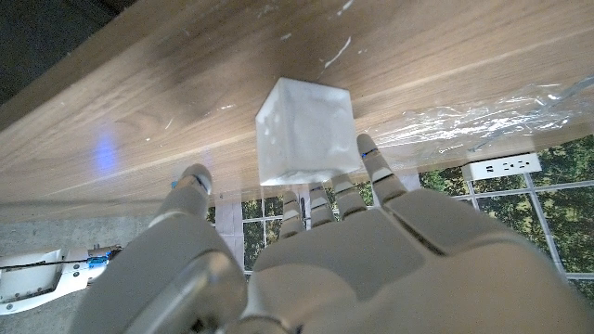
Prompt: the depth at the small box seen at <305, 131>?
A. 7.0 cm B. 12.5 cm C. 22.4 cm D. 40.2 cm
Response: B

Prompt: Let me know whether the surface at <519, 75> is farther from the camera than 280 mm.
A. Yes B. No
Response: B

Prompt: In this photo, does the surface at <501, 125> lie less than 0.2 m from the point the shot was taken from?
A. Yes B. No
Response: B

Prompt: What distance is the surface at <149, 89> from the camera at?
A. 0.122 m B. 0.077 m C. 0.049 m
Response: A

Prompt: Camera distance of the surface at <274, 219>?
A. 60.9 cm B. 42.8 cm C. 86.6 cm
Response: C

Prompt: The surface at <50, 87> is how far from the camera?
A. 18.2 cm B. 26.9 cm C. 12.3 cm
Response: C

